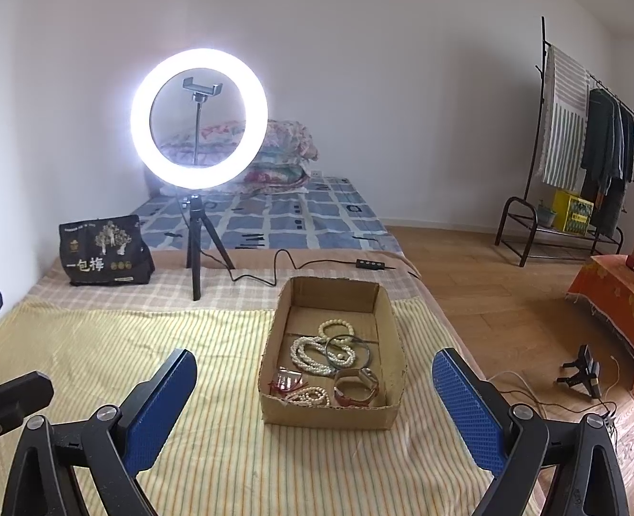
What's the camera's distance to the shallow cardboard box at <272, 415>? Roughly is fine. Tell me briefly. From the viewpoint of this photo, the shallow cardboard box at <272, 415> is 31 cm away.
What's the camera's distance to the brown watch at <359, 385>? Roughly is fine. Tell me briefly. From the viewpoint of this photo, the brown watch at <359, 385> is 37 cm away.
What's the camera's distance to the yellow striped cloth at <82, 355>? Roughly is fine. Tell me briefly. From the viewpoint of this photo, the yellow striped cloth at <82, 355> is 36 cm away.
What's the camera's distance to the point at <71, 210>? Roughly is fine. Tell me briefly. From the viewpoint of this photo, the point at <71, 210> is 66 cm away.
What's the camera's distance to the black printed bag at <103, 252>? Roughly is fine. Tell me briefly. From the viewpoint of this photo, the black printed bag at <103, 252> is 53 cm away.
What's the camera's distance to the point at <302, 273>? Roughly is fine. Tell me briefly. From the viewpoint of this photo, the point at <302, 273> is 66 cm away.
